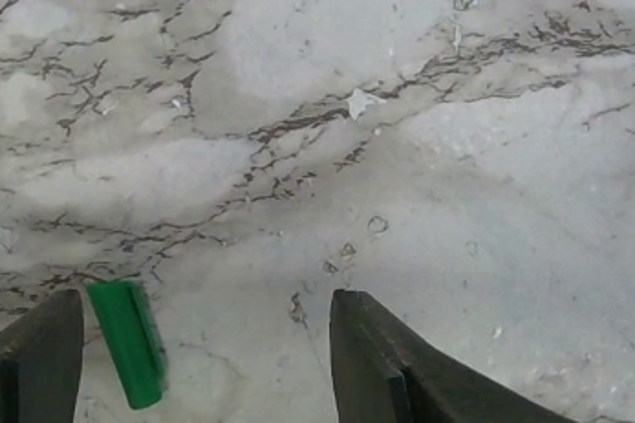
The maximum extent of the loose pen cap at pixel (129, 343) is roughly 1.6 inches.
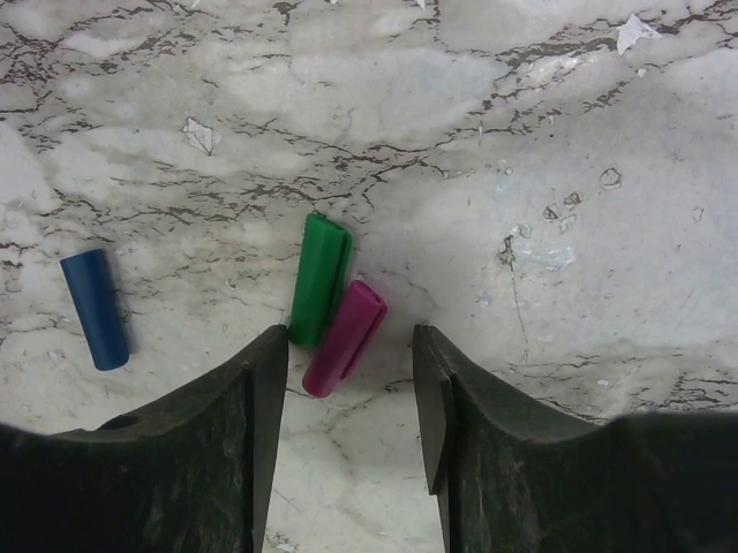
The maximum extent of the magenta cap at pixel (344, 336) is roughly 1.6 inches.
